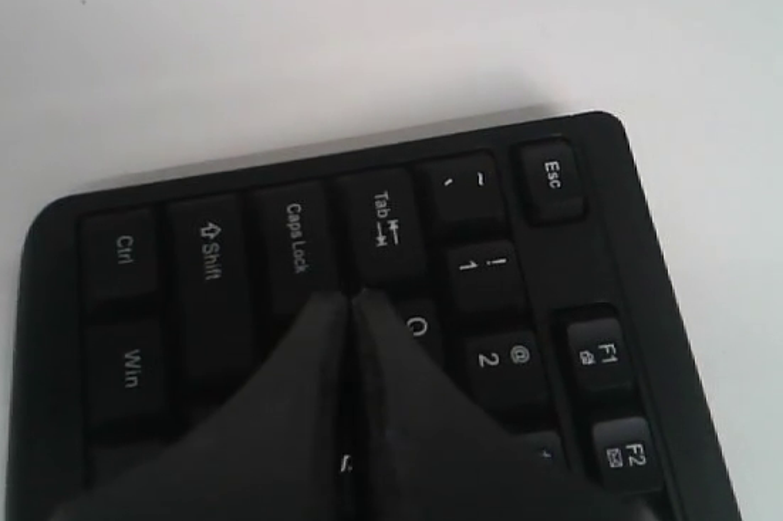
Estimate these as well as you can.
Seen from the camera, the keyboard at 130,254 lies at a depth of 152 millimeters.
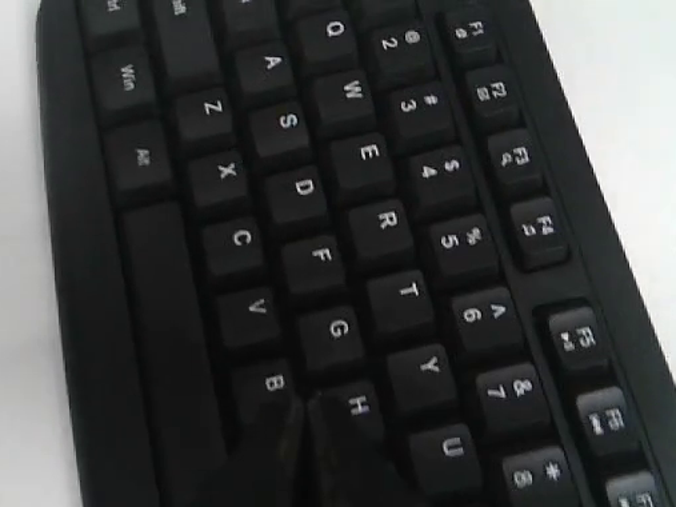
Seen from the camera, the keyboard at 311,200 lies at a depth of 171 millimeters.
